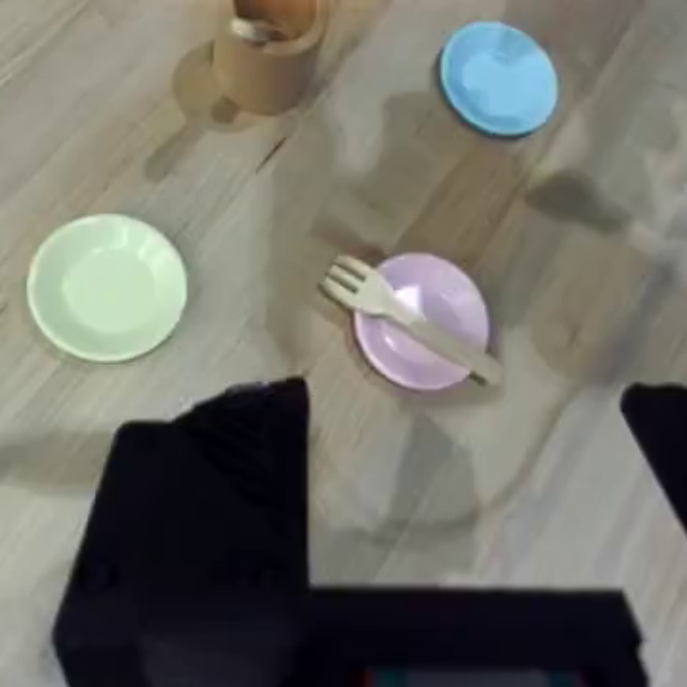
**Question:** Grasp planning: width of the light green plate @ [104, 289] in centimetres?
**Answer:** ~7.9 cm

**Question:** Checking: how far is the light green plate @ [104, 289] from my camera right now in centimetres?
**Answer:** ~36.4 cm

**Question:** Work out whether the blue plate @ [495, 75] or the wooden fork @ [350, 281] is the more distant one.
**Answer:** The blue plate

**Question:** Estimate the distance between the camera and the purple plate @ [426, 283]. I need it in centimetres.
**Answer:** ~39.9 cm

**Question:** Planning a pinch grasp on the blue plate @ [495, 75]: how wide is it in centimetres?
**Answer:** ~7.9 cm

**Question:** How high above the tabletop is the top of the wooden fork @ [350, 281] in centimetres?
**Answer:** ~1.9 cm

